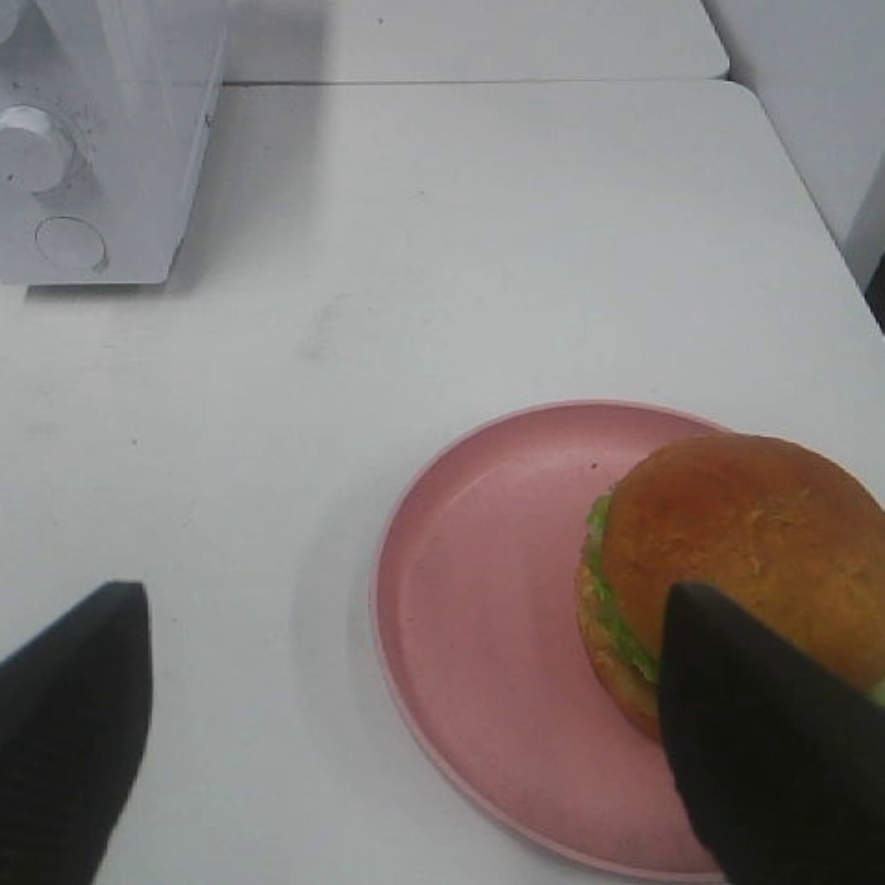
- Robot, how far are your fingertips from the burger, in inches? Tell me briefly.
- About 8.4 inches from the burger.
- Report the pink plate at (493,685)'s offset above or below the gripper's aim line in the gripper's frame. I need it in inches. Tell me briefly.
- Go 6.4 inches down.
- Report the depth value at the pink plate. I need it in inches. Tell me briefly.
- It's roughly 14.5 inches from the lens.
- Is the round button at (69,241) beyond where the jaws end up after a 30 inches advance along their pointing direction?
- nope
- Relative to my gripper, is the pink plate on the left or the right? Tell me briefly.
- Right.
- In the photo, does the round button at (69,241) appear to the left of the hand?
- yep
